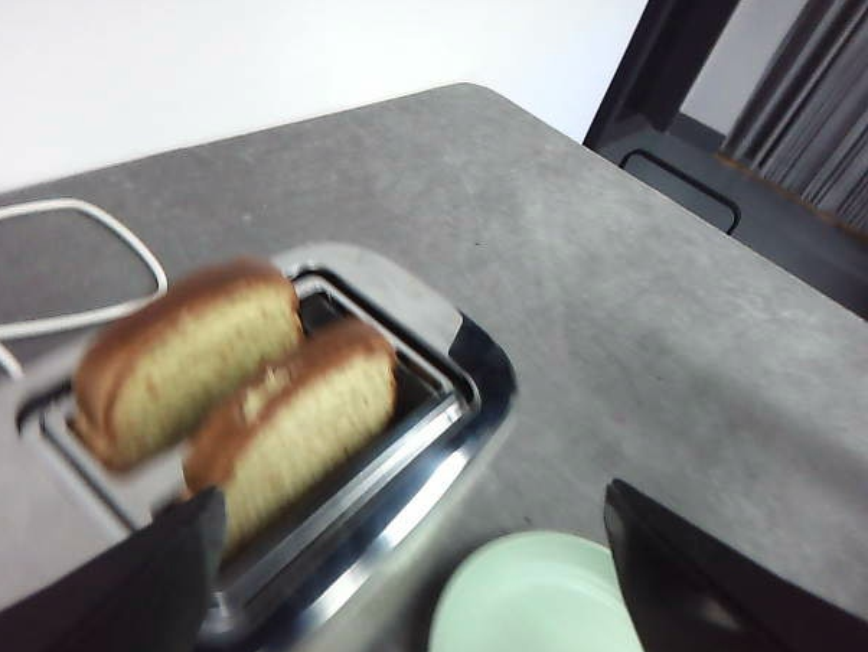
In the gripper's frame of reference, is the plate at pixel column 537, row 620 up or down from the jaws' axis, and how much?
Down: 0.262 m
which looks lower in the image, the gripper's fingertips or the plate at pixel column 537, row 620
The plate at pixel column 537, row 620
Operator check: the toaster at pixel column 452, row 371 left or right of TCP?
Right
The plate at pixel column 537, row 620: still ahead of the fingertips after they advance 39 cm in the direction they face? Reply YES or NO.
NO
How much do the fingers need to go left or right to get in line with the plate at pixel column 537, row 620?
Right: 0.080 m
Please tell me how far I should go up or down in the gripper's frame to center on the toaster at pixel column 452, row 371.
Down: 0.057 m
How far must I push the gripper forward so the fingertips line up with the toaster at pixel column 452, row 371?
0.198 m
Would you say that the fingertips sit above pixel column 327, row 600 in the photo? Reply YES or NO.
YES
